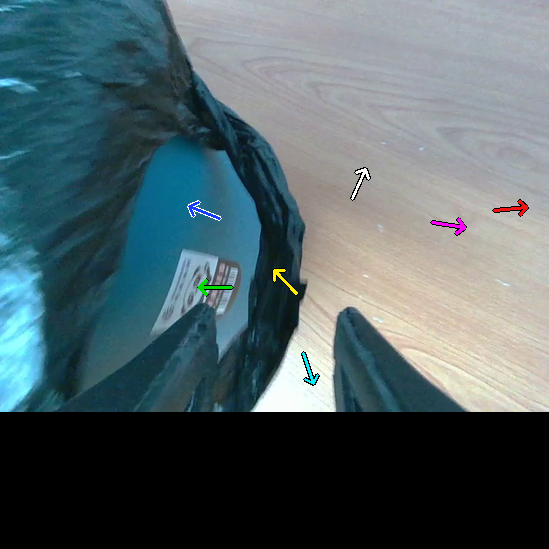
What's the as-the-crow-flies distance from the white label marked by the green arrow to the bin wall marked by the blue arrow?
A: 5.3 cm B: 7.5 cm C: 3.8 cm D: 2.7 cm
C
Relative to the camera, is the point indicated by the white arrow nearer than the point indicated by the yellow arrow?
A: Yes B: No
B
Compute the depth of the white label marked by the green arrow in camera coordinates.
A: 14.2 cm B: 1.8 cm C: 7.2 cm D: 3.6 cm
A
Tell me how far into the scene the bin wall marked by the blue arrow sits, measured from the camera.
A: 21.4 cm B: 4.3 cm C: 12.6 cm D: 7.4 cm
C
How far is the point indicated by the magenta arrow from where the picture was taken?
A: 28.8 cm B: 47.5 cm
A
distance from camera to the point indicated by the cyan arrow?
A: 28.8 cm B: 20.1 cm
A
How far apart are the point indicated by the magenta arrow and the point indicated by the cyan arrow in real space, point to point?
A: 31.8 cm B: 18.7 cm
B
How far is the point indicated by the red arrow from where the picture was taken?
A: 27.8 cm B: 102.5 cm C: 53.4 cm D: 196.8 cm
A
